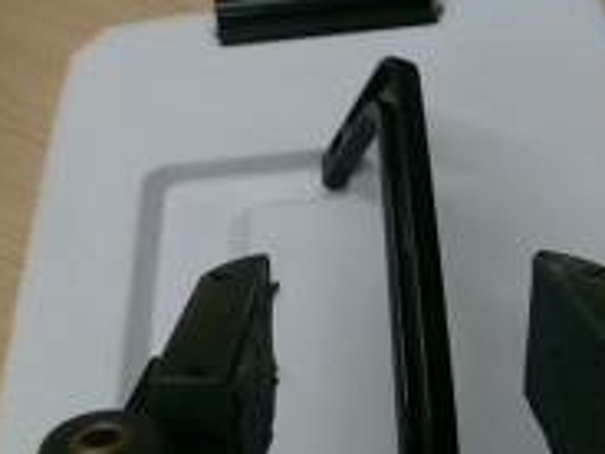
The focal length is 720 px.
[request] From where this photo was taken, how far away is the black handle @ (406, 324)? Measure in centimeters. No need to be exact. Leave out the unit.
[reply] 13
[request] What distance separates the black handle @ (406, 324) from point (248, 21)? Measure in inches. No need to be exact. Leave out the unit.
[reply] 5
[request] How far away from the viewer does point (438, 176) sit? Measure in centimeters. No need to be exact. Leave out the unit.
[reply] 19
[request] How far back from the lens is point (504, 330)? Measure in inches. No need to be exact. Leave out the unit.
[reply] 7
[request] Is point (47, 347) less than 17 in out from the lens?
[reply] Yes
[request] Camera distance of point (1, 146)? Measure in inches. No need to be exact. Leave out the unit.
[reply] 10
